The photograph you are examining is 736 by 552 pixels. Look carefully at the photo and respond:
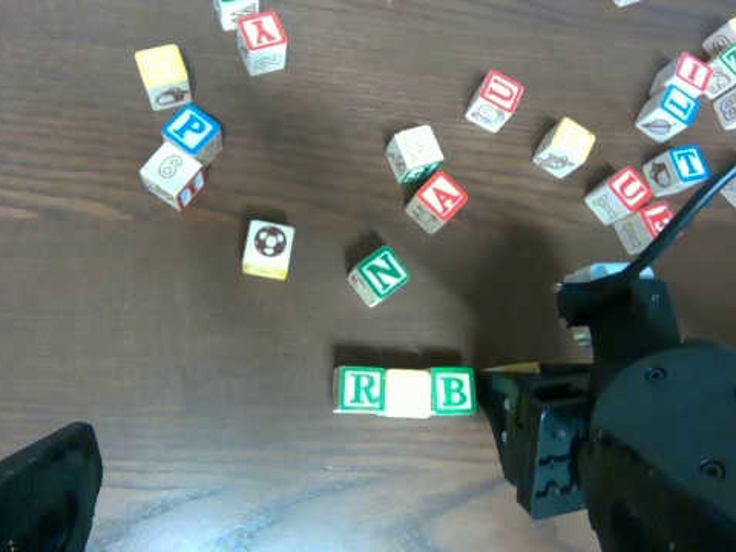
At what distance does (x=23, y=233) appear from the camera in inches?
12.58

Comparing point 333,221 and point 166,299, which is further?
point 333,221

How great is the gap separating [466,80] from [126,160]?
0.283m

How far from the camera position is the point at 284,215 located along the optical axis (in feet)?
1.194

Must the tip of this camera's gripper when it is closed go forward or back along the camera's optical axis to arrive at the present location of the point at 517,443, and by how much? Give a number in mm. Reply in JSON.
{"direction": "forward", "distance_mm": 184}

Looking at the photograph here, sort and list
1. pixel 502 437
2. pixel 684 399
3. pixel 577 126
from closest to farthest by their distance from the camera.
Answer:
pixel 684 399 < pixel 502 437 < pixel 577 126

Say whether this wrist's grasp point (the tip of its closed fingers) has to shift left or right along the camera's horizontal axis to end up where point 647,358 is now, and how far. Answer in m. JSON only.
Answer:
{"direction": "right", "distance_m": 0.113}

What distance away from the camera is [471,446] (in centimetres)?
35.3

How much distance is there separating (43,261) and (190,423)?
14.7cm

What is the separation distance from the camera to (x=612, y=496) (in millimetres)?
85

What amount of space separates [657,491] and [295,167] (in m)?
0.336

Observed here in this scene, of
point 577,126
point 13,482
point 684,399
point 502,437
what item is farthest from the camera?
point 577,126

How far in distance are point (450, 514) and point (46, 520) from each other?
30.7 cm

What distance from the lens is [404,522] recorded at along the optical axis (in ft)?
1.086

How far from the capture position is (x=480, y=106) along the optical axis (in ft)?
1.312

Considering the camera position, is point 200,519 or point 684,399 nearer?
point 684,399

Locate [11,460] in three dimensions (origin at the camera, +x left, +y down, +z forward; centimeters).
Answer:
(5.6, 2.9, 7.3)

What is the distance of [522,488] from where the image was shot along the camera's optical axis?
27.0 cm

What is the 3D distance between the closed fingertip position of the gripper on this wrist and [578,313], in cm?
19.7

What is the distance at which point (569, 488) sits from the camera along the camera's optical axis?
0.879 feet

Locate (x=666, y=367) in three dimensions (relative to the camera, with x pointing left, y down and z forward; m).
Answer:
(-0.108, 0.033, 0.187)

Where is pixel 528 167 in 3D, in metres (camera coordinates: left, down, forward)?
(-0.132, -0.090, 0.421)

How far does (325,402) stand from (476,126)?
0.835 ft

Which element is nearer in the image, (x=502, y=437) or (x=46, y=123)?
(x=502, y=437)

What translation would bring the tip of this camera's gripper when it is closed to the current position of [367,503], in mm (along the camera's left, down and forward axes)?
(-6, 117, 233)

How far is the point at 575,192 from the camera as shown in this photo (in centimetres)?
42.6

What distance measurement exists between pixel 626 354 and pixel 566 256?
182 millimetres
